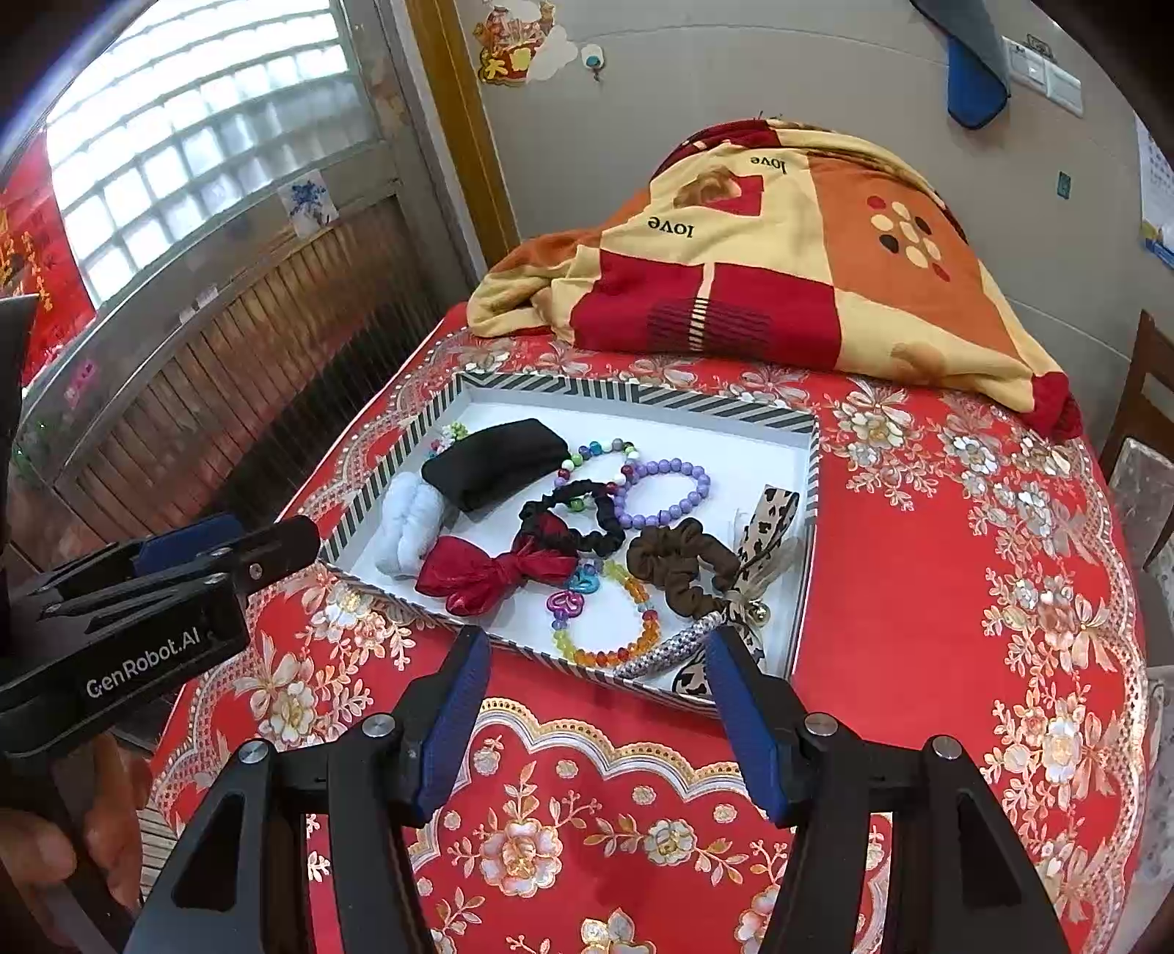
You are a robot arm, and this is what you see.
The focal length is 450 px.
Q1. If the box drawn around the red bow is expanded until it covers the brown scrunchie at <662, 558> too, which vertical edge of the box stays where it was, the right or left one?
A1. left

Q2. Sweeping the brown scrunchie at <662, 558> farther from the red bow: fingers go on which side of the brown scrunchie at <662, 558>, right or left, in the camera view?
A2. left

